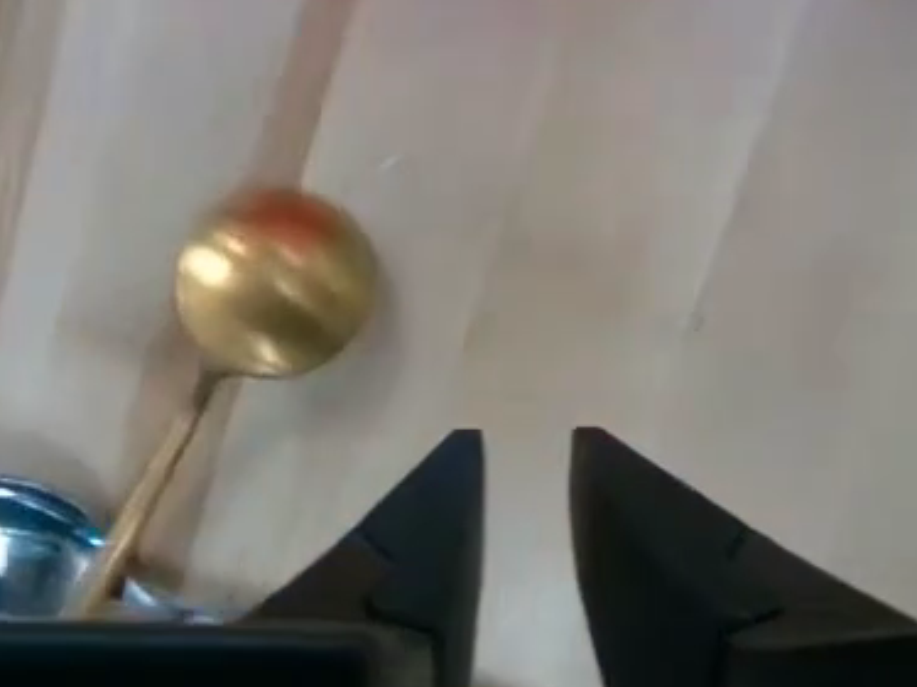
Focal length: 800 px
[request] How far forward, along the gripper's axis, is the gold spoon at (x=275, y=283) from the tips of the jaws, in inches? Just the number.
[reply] 2.3
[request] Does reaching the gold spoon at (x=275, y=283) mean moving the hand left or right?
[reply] left
